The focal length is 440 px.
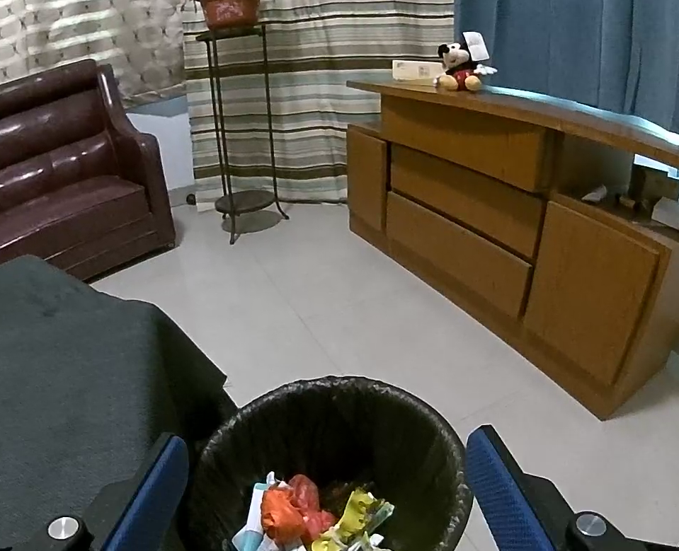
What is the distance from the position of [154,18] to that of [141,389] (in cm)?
233.6

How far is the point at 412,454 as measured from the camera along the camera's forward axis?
1.229 ft

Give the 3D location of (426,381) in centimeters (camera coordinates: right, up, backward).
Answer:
(23.1, -27.7, -111.1)

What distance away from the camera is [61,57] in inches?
68.46

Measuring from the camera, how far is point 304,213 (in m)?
2.164

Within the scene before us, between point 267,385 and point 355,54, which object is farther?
point 355,54

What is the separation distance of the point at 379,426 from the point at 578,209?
0.765 meters

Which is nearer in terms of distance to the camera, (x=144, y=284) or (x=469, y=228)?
(x=469, y=228)

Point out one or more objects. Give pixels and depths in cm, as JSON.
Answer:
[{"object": "trash bin", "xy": [433, 438], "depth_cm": 35.4}, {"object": "tile floor", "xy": [355, 311], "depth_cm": 141.0}]

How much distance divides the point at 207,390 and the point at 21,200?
1917 mm

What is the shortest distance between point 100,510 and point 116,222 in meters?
1.843

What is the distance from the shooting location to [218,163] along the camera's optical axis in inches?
86.51

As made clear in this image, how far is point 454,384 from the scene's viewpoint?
109.5 centimetres

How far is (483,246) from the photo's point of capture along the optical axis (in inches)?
47.71

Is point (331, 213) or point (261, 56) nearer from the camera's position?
point (261, 56)

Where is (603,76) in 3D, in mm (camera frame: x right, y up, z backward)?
(853, 677, -1123)

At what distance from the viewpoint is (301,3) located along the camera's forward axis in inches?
71.14

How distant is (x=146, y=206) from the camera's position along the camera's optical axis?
1.731 m
